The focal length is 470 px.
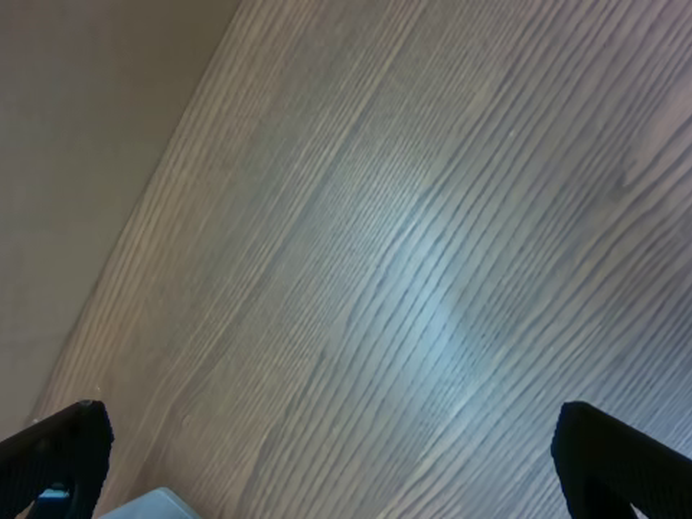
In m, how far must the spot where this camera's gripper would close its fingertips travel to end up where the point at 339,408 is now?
0.339

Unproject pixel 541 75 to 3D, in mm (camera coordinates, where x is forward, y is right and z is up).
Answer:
(368, 151, 143)

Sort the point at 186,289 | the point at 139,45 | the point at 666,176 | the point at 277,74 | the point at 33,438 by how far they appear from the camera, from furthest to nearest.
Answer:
the point at 186,289, the point at 277,74, the point at 139,45, the point at 666,176, the point at 33,438

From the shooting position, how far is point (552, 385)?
0.366 m

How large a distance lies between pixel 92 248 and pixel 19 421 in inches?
9.40

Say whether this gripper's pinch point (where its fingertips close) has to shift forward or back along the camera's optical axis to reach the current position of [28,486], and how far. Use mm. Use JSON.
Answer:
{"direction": "back", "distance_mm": 25}

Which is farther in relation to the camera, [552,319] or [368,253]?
[368,253]

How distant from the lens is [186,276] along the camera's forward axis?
0.468m

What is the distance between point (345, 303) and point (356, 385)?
7.3 centimetres

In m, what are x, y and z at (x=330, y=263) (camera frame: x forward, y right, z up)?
(0.421, -0.014, -0.003)

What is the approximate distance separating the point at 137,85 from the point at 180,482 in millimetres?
390

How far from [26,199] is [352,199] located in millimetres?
277

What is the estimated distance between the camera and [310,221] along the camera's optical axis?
427 mm

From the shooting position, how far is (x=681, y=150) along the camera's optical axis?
1.117 feet

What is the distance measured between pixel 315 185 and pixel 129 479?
0.374 metres

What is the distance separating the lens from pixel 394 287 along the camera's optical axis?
40.4 cm

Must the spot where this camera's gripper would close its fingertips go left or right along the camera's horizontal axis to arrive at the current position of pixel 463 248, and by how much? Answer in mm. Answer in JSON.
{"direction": "right", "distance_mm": 100}

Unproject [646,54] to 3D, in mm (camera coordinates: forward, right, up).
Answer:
(347, 218, 149)

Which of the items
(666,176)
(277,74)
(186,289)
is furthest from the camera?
(186,289)

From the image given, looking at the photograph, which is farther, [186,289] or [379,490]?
[186,289]

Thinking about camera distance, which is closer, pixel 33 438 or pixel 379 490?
pixel 33 438

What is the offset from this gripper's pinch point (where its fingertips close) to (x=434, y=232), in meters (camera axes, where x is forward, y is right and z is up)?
(0.298, 0.078, 0.057)

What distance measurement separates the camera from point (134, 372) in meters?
0.488

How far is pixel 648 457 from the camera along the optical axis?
7.1 cm

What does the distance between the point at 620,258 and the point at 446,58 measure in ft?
0.682

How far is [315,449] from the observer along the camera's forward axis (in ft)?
1.398

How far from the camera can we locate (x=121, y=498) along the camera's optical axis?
0.495 m
